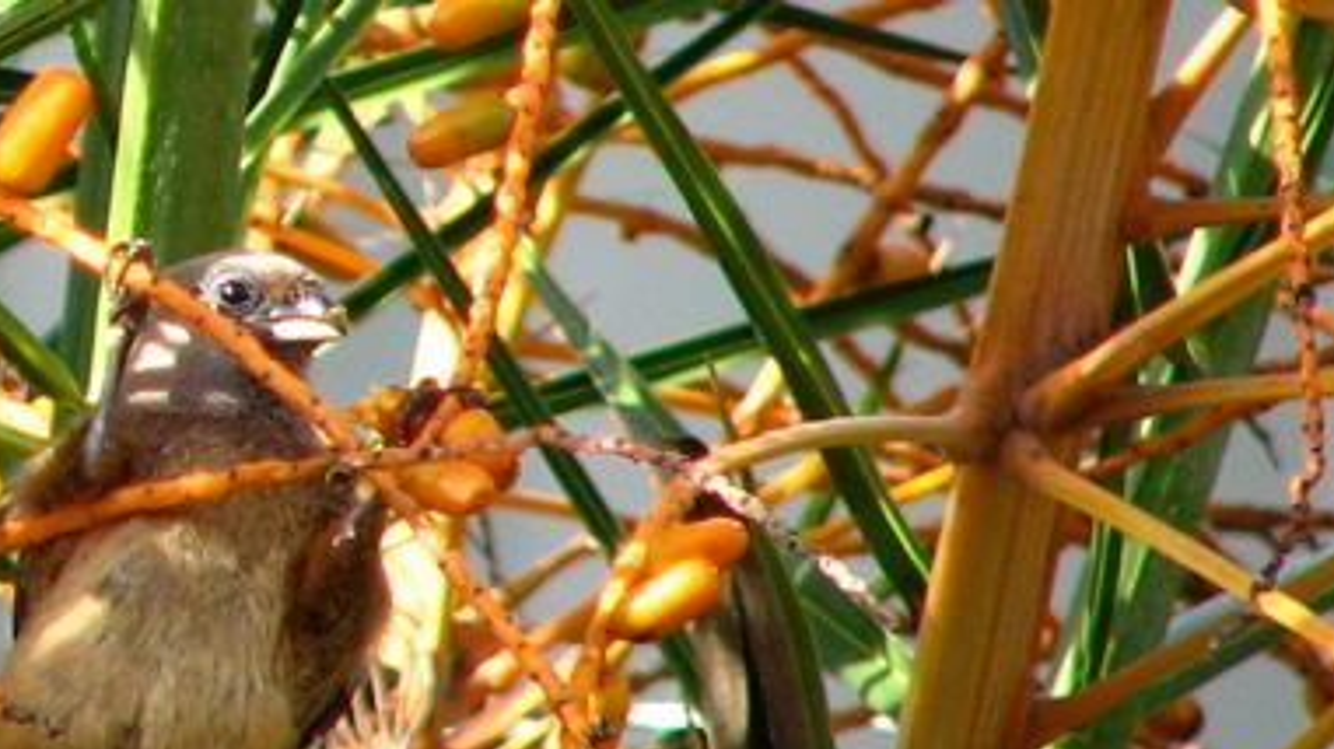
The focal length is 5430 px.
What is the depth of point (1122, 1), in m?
1.086
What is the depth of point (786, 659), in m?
1.128
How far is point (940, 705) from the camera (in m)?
1.106
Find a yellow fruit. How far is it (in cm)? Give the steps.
Location: (677, 579)
Endpoints: (614, 635), (737, 519)
Size in the image = √((737 − 614)² + (635 − 519)²) = 169 px
Physical size ≈ 2.9 cm
Depth = focal length × physical size / size in the image = 5430 × 2.9 / 169 = 93.2 cm
